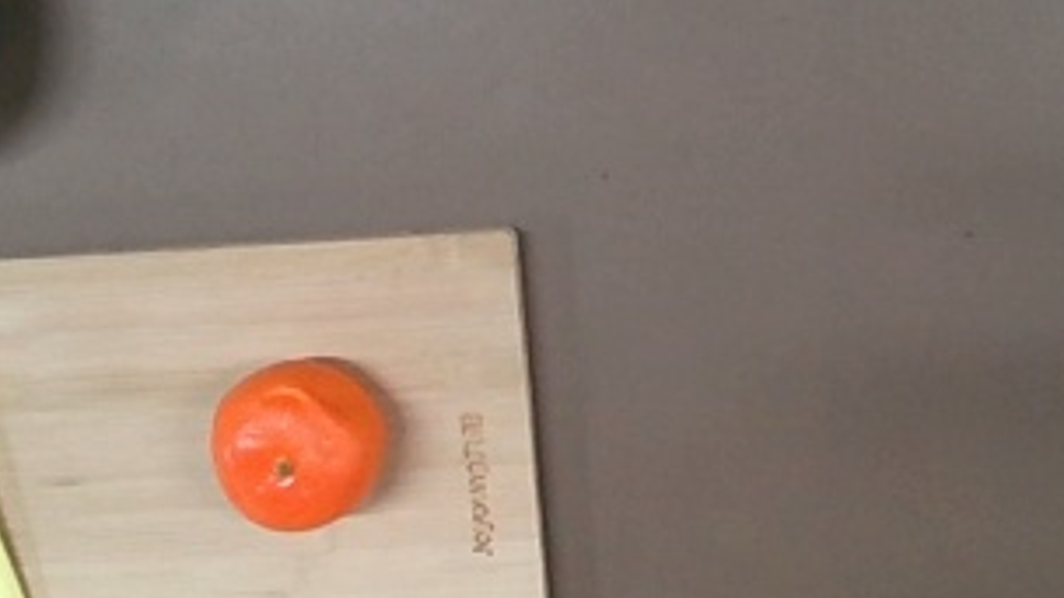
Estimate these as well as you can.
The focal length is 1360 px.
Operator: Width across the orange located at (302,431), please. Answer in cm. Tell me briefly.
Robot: It's about 7.4 cm across.
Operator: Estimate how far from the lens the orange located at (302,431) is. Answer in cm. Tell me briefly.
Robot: 57.5 cm from the camera.
